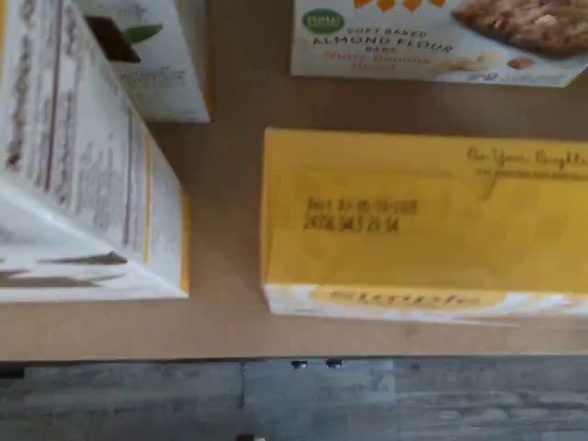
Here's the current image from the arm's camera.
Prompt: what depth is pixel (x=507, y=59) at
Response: 11.3 inches

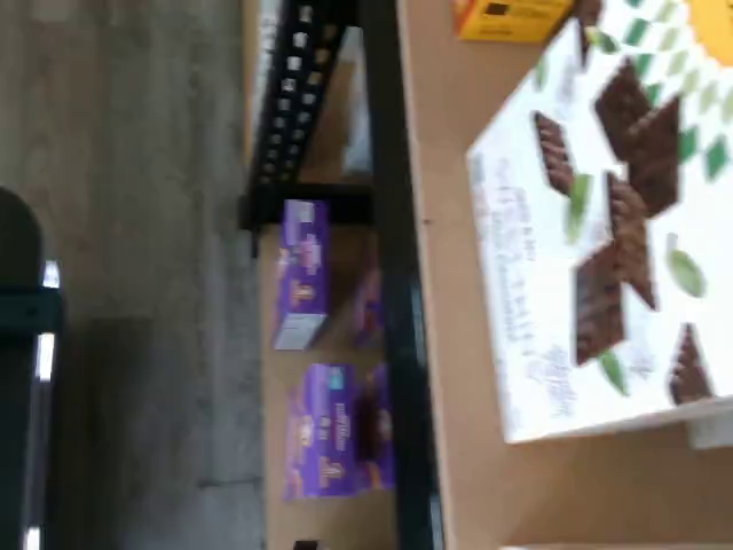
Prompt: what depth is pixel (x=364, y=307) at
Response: 36.8 inches

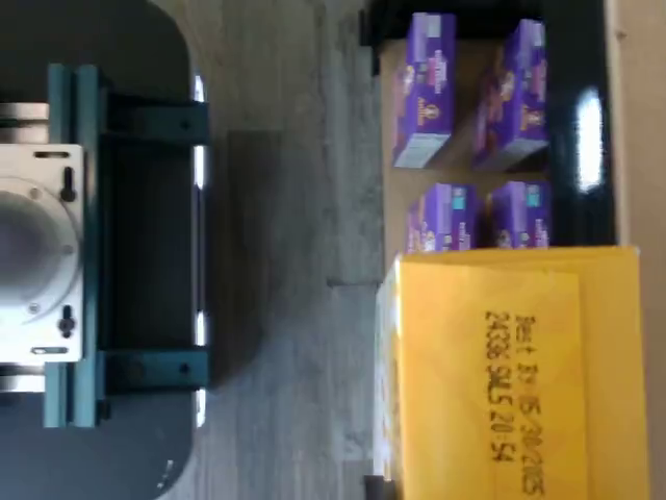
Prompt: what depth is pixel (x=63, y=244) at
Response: 21.6 inches

